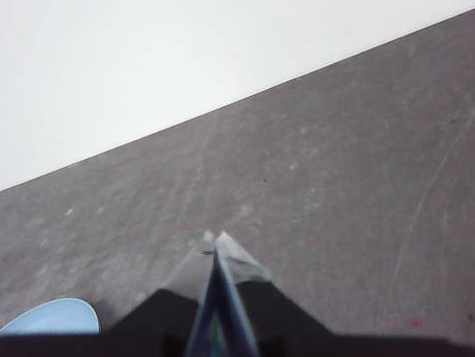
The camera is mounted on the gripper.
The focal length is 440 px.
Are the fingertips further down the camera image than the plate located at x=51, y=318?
No.
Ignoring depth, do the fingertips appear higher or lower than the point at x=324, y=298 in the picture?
In the picture, the fingertips appear higher than the point at x=324, y=298.
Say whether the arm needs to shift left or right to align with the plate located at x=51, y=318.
I'd say left.
